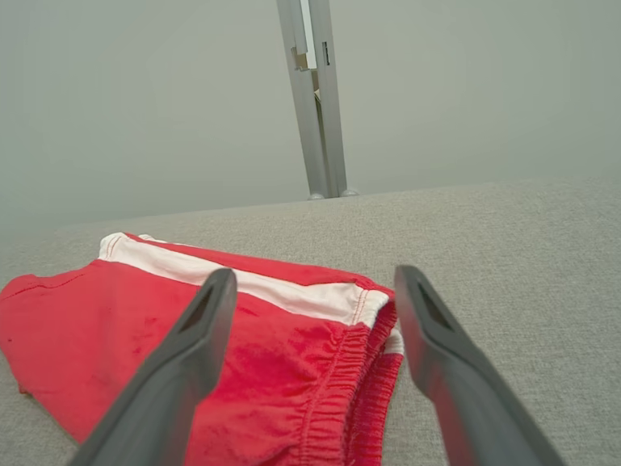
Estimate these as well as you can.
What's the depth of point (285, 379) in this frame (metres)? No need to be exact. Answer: 0.20 m
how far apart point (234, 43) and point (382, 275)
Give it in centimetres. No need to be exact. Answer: 52 cm
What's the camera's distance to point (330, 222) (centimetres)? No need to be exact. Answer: 41 cm
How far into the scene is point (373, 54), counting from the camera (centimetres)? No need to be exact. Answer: 65 cm
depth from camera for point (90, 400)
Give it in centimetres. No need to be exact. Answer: 22 cm
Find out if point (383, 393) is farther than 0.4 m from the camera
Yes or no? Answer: no
